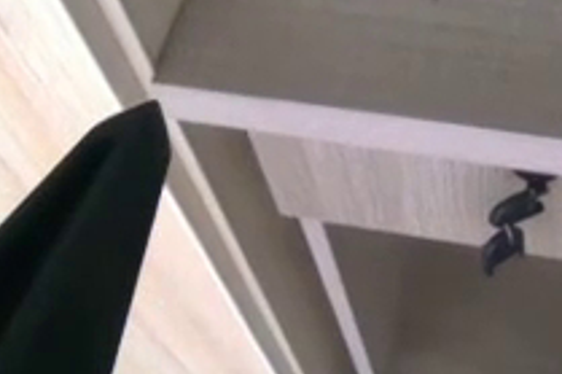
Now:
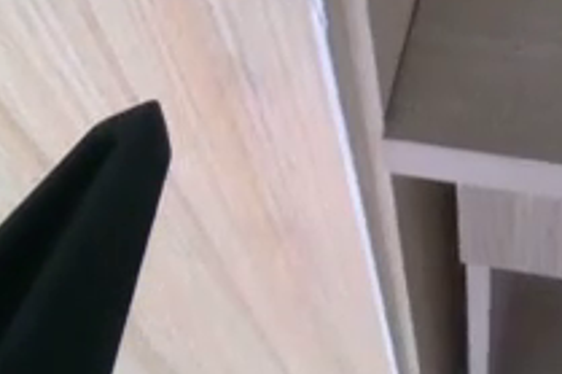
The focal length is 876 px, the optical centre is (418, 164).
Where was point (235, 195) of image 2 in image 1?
[31, 141]
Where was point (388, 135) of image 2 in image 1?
[158, 80]
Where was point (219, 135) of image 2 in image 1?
out of view
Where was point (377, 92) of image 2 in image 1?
[135, 36]
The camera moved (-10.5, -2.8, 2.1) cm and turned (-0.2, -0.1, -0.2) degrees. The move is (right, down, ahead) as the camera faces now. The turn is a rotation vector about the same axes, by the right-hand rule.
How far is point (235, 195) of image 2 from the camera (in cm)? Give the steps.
Match in image 1: (31, 141)
Lens distortion: small
Without the rotation = (31, 141) rotated by (0.2, 0.1, 0.2) degrees = (33, 137)
Shift in x = 33 - 235 = -202 px
Pixels from centre = 33 - 418 = -385 px
Depth = (focal length × move right - pixels from centre × move ahead) / shift = (876 × (-10.5) - (-385) × 2.1) / (-202) = (-9198 - (-808.5)) / (-202) = -8389.5 / (-202) = 41.5 cm
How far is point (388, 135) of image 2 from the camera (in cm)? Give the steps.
Match in image 1: (158, 80)
Lens distortion: small
Without the rotation = (158, 80) rotated by (0.2, 0.1, 0.2) degrees = (160, 76)
Shift in x = 160 - 388 = -228 px
Pixels from centre = 160 - 418 = -258 px
Depth = (focal length × move right - pixels from centre × move ahead) / shift = (876 × (-10.5) - (-258) × 2.1) / (-228) = (-9198 - (-541.8)) / (-228) = -8656.2 / (-228) = 38.0 cm
